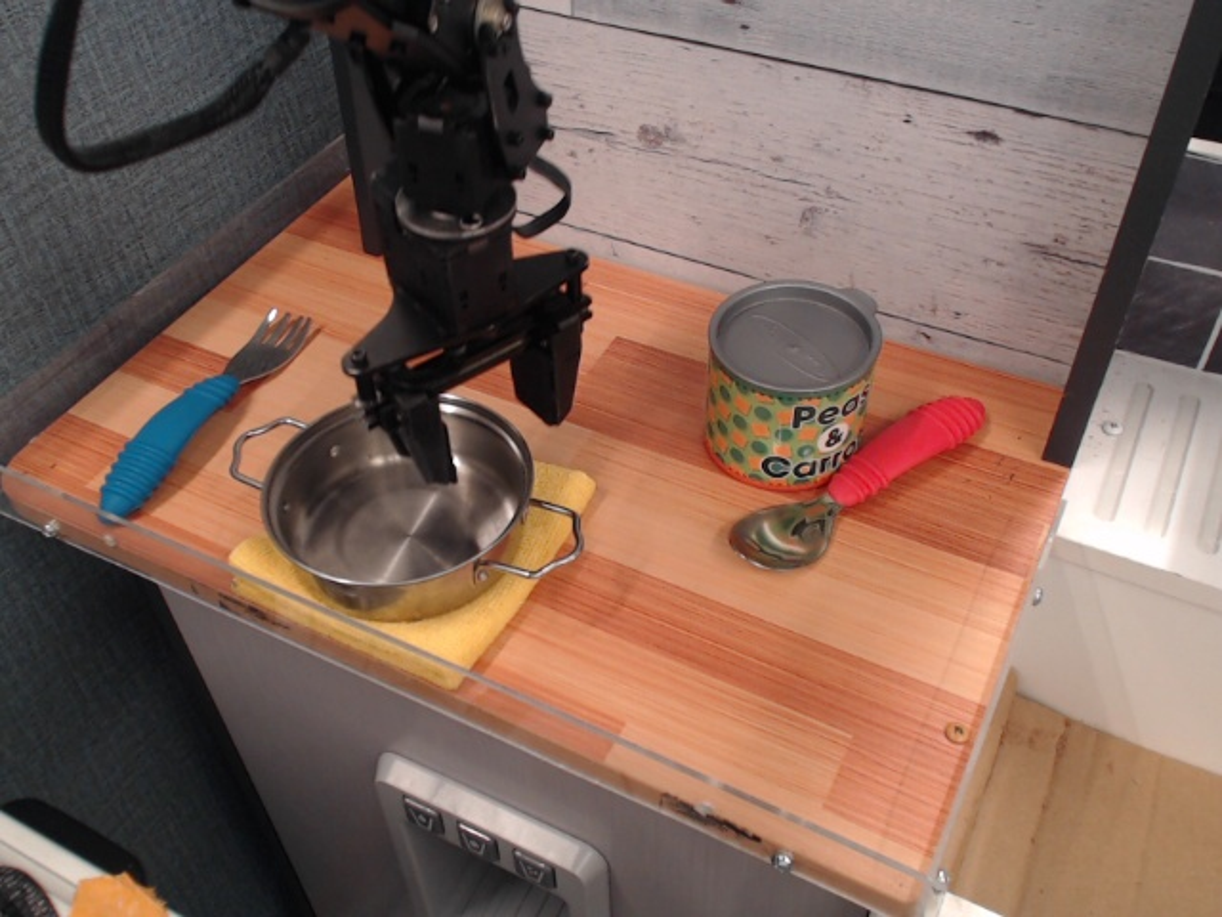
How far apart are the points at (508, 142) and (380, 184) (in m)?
0.059
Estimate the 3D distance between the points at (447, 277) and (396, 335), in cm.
3.1
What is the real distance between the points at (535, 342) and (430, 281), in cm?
5.8
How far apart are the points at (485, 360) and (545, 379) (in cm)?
3.4
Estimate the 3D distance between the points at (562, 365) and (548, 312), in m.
0.022
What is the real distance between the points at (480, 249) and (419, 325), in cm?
3.9
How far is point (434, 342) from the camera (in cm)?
40.4
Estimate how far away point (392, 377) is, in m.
0.408
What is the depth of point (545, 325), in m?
0.439
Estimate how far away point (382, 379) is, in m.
0.409
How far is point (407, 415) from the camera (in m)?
0.410
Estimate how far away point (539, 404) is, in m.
0.474
